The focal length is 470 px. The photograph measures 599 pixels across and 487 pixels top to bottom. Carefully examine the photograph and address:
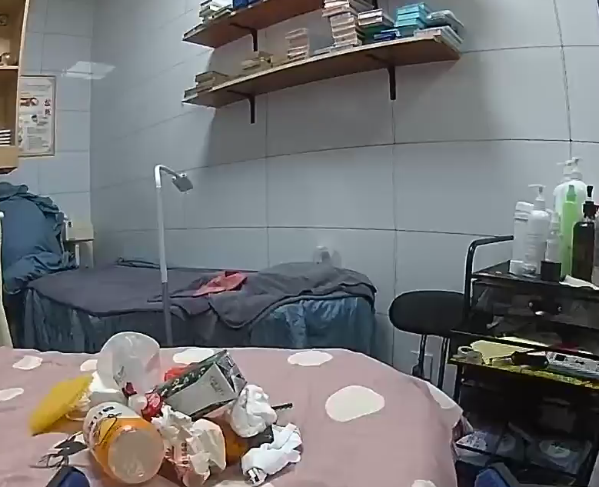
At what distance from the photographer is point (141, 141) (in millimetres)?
2643

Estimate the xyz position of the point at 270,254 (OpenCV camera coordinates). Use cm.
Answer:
(-12.2, 4.4, 198.8)

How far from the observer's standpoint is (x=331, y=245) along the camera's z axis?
177.8 cm

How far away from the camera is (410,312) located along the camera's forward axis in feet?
4.424

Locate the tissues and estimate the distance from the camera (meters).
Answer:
(271,447), 0.453 meters

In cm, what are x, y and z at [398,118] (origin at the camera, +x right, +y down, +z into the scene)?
(33.5, -43.7, 156.3)

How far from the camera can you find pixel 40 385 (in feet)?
2.325

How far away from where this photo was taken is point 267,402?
50.7cm

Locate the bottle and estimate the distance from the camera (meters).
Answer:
(124, 447), 0.352 meters

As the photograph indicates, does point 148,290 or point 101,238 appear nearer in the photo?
point 148,290

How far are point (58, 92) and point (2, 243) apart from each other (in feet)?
4.239

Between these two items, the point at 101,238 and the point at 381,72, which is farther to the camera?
the point at 101,238

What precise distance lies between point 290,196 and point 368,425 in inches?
58.44

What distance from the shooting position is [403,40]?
132.4 cm

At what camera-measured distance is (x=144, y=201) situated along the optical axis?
8.642 feet

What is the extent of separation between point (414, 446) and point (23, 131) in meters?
3.170

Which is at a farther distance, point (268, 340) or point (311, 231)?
point (311, 231)

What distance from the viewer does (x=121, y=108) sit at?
9.184 feet

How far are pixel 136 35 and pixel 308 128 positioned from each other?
159.2cm
